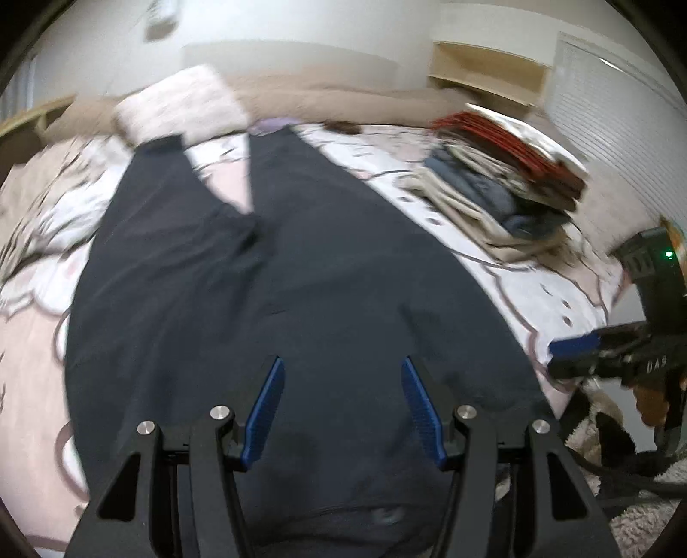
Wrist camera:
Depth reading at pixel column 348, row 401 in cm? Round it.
17
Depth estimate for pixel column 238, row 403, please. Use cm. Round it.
8
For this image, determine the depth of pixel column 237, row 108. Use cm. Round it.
65
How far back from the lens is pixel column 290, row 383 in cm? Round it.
17
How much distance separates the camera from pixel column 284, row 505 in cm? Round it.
11
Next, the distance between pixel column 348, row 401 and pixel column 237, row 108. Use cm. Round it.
89
